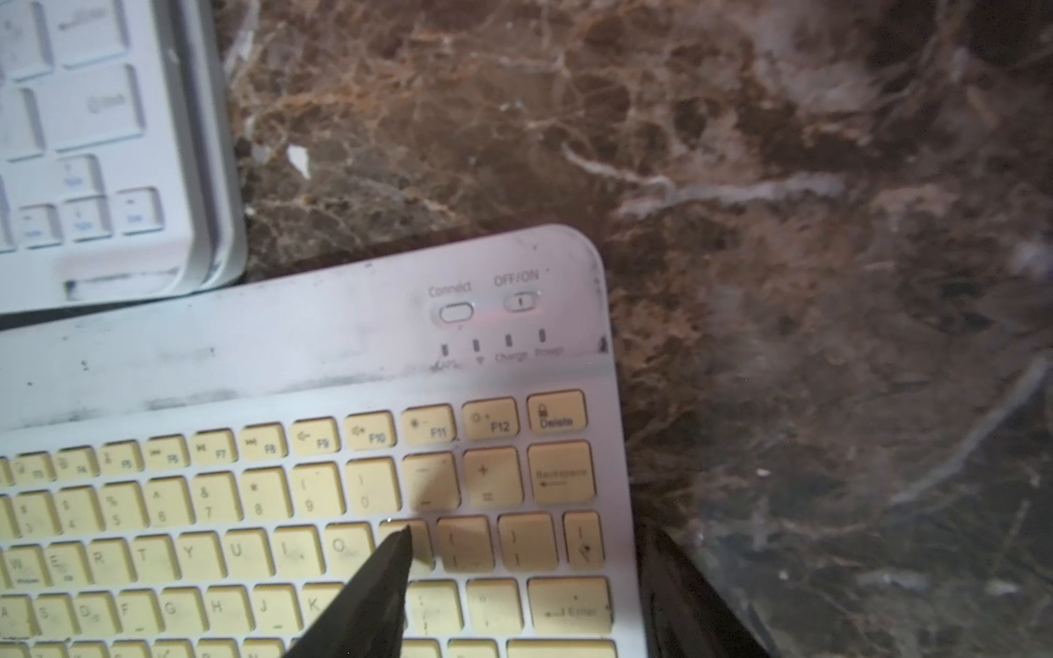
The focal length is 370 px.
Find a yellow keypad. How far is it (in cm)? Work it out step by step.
Pixel: (227, 513)
Endpoints: (210, 473), (220, 523)
Apparent size = sqrt((220 - 210)^2 + (523 - 473)^2) = 51 px
Real size ≈ 1.4 cm
Depth = focal length * real size / apparent size = 370 * 1.4 / 51 = 10.2 cm
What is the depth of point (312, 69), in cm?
9.2
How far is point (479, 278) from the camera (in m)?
0.09
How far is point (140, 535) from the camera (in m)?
0.11
